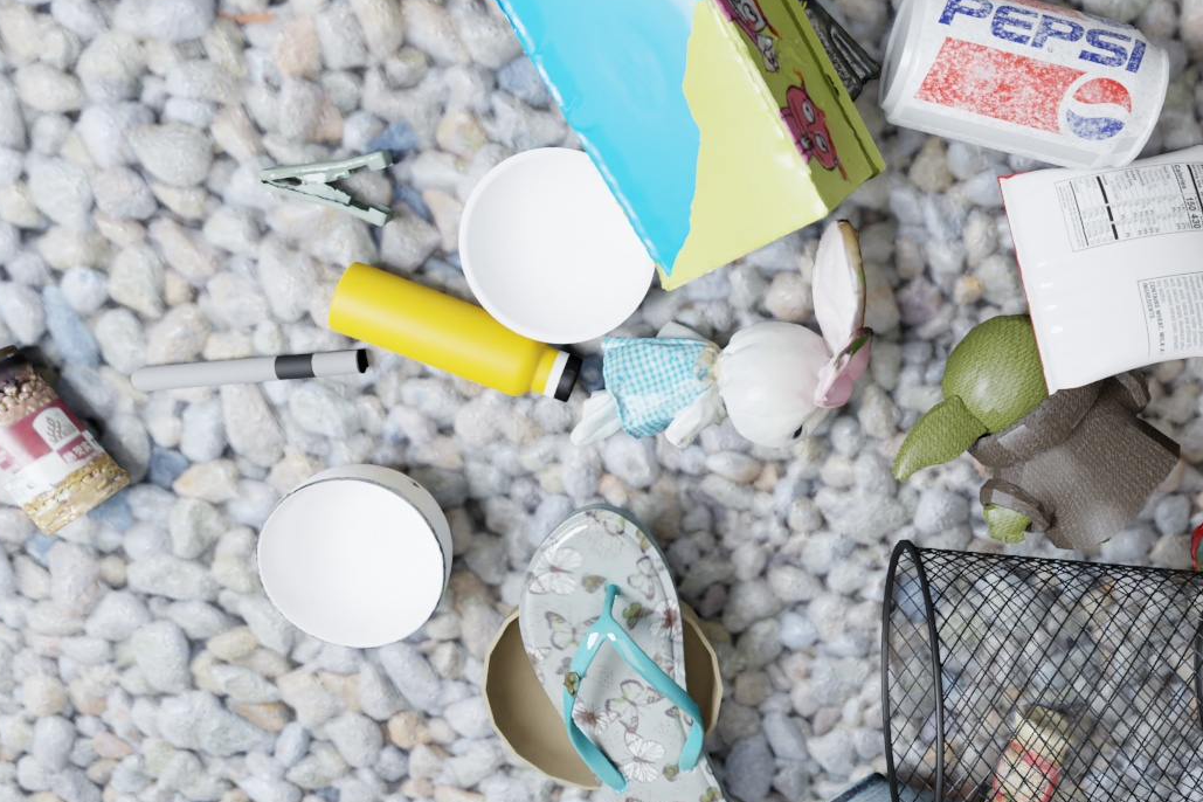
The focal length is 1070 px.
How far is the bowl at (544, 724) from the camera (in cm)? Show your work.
Edges: (483, 691), (722, 691)
Real span parallel to the image plane ≈ 15.6 cm
Span in pixels = 722 - 483 = 239 px
Distance from the camera = focal length · real span / span in pixels = 1070 · 15.6 / 239 = 69.8 cm
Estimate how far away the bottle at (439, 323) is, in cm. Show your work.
Edges: (335, 292), (575, 379)
Real span parallel to the image plane ≈ 15.1 cm
Span in pixels = √((575 - 335)² + (379 - 292)²) = 255 px
Distance from the camera = focal length · real span / span in pixels = 1070 · 15.1 / 255 = 63.4 cm
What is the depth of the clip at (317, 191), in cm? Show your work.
Edges: (263, 169), (384, 169)
Real span parallel to the image plane ≈ 7.0 cm
Span in pixels = 384 - 263 = 121 px
Distance from the camera = focal length · real span / span in pixels = 1070 · 7.0 / 121 = 61.9 cm
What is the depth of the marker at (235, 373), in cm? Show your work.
Edges: (130, 381), (369, 360)
Real span parallel to the image plane ≈ 14.6 cm
Span in pixels = √((369 - 130)² + (381 - 360)²) = 240 px
Distance from the camera = focal length · real span / span in pixels = 1070 · 14.6 / 240 = 65.1 cm
